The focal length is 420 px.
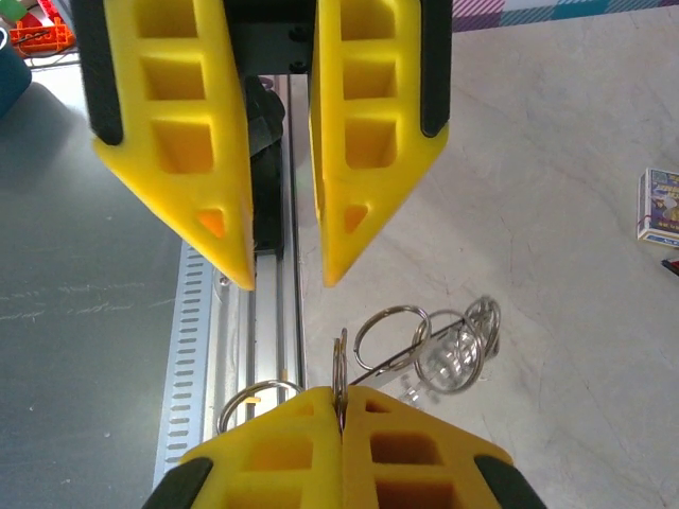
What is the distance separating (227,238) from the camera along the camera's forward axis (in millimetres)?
81

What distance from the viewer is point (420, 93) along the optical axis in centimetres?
8.1

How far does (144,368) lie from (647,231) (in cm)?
53.0

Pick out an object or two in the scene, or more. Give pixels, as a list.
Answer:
- keyring (424,350)

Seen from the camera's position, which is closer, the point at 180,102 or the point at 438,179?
the point at 180,102

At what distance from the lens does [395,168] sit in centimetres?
8.2

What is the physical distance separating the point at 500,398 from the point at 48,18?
90.4 centimetres

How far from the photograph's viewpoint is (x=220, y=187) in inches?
3.13

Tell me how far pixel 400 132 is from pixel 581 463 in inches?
14.99

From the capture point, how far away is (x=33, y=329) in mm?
441

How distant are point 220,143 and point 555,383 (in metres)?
0.396

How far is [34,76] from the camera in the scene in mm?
657

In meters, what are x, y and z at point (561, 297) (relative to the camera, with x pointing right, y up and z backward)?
(0.228, -0.042, -0.415)

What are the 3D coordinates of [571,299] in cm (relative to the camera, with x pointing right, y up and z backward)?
(23.6, -4.3, -41.3)

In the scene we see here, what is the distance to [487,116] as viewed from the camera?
54.3 cm

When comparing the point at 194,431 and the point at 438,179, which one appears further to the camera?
the point at 438,179

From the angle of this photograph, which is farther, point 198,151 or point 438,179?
point 438,179

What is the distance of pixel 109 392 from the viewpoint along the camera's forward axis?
40.2cm
